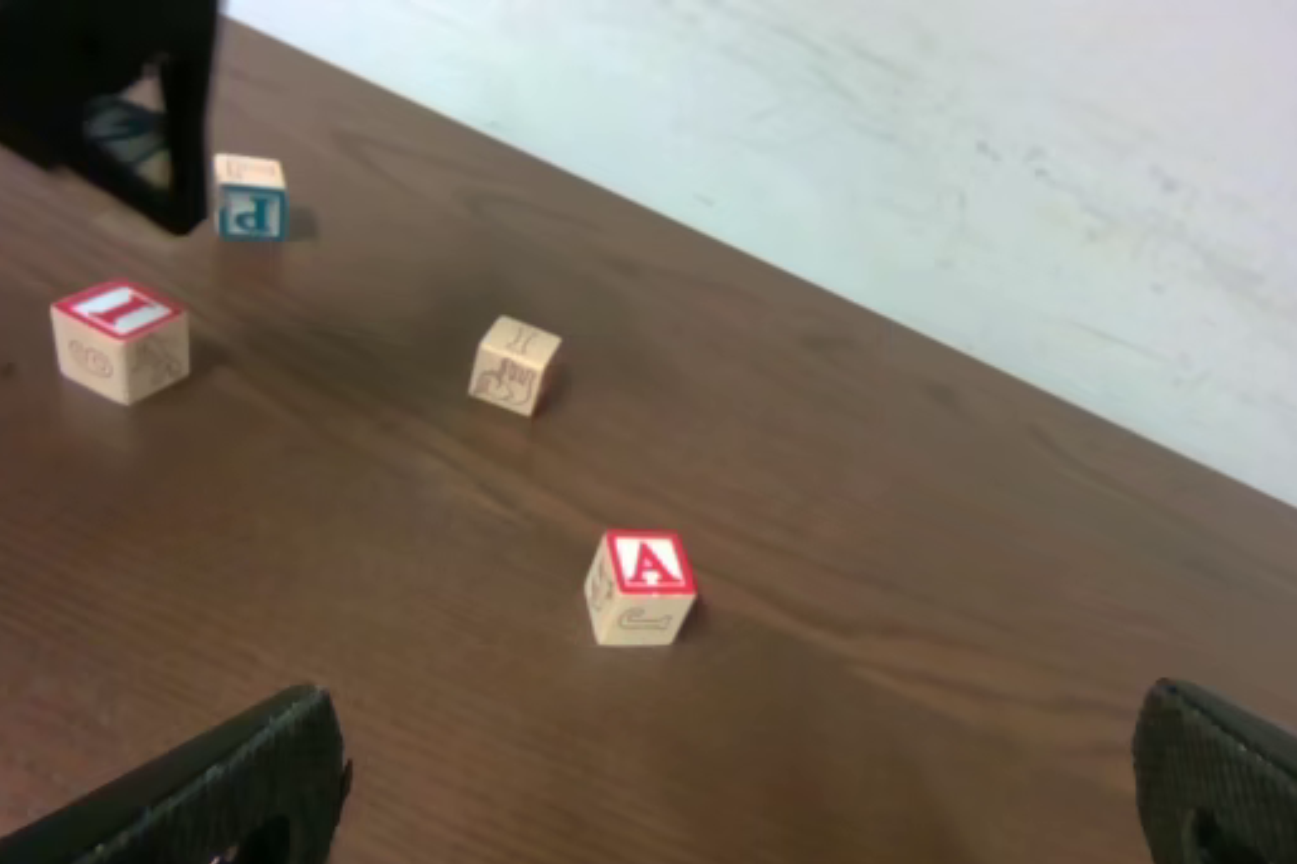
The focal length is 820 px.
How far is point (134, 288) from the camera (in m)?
0.304
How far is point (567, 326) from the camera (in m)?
0.448
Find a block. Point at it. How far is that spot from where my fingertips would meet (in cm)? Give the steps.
Where the fingertips would meet: at (723, 750), depth ~ 9.5 cm
Block: at (119, 326), depth ~ 28.6 cm
Ahead = object depth - fingertip depth = 28.6 - 9.5 = 19.1 cm
Right of the fingertips ~ -21.4 cm
Down from the fingertips ~ -7.9 cm
Total distance = sqrt(ahead**2 + right**2 + down**2) = sqrt(19.1**2 + (-21.4)**2 + (-7.9)**2) = 29.8 cm
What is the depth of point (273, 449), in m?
0.310
